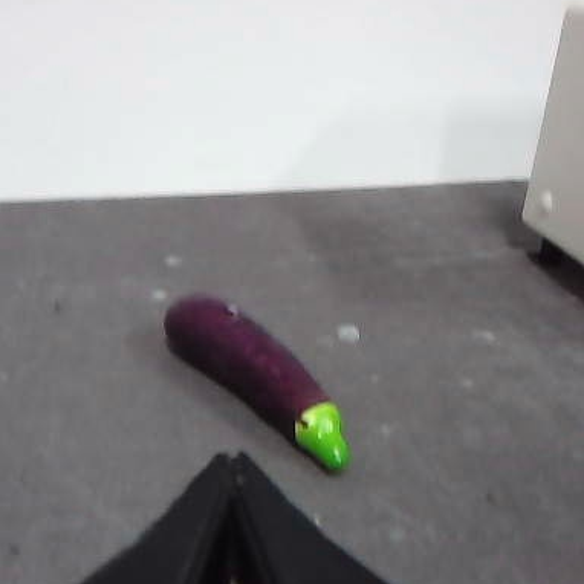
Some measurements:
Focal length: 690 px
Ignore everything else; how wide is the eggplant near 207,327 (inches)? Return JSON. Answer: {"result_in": 1.5}
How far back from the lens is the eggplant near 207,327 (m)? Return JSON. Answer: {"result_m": 0.412}
